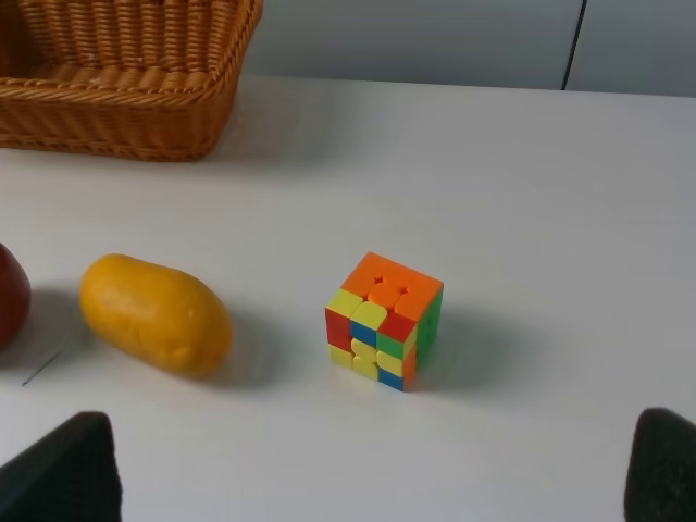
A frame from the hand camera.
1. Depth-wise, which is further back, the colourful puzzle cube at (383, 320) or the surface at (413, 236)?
the surface at (413, 236)
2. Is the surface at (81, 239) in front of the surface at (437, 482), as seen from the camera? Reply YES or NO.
NO
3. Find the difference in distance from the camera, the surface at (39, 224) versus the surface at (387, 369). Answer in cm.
roughly 12.2 centimeters
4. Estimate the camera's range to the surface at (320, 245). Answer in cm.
roughly 50.8 centimeters
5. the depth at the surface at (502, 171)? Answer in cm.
roughly 55.6 centimeters
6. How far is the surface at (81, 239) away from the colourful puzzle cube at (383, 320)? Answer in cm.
roughly 26.8 centimeters
